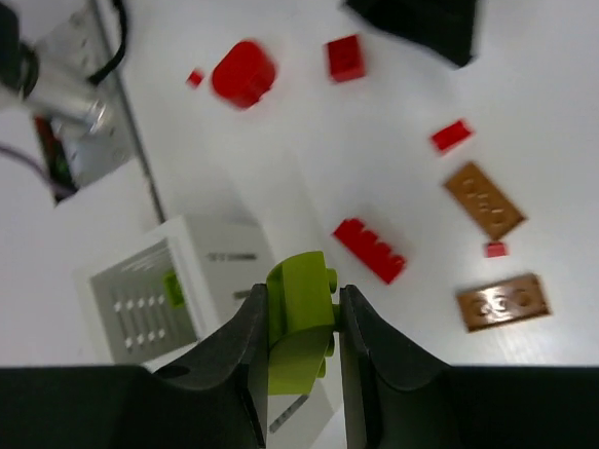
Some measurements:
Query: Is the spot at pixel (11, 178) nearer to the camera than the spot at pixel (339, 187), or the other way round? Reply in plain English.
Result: I'd say the spot at pixel (339, 187).
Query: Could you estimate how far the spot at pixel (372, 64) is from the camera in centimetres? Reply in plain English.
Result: 37.0 cm, roughly.
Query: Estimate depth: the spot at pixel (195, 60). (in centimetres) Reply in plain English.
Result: I'd estimate 44.0 cm.
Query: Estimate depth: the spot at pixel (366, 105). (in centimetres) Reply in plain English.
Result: 37.0 cm, roughly.
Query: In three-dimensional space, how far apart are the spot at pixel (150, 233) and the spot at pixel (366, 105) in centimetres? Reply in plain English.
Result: Around 21.8 cm, point to point.
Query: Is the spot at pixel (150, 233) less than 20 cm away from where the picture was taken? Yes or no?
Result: No.
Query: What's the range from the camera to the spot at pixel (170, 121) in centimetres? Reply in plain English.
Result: Approximately 44.6 cm.
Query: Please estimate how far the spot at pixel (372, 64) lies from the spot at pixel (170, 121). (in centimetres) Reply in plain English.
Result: It comes to 22.3 cm.
